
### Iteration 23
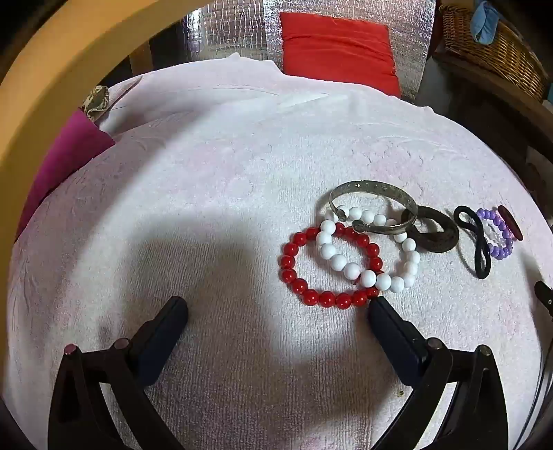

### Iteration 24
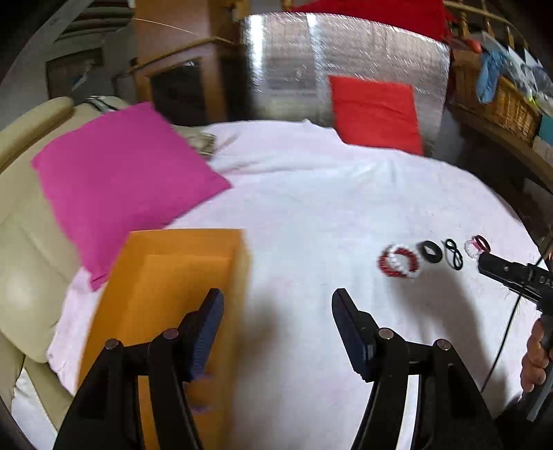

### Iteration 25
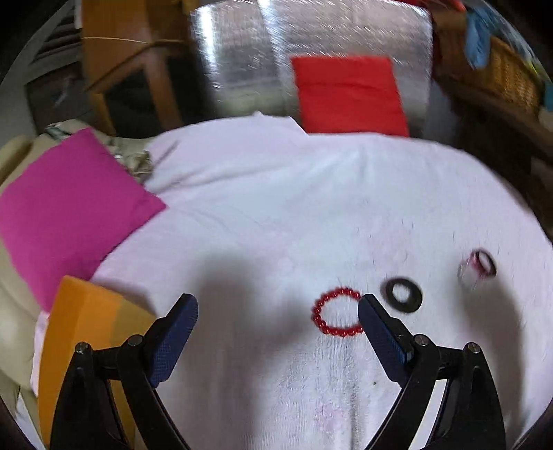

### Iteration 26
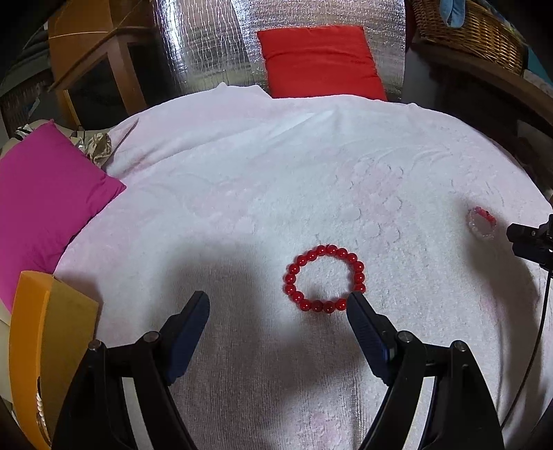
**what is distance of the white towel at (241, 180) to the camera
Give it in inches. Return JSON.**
{"value_in": 9.9}

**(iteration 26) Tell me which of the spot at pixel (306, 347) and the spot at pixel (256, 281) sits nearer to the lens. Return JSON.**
{"value": "spot at pixel (306, 347)"}

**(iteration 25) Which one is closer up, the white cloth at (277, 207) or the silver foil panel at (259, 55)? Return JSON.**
{"value": "white cloth"}

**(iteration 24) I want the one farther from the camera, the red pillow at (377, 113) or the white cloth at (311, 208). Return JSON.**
{"value": "red pillow"}

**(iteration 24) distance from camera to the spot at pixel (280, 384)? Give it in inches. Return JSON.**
{"value_in": 7.4}

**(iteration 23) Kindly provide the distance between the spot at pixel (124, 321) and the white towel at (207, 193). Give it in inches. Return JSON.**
{"value_in": 4.3}

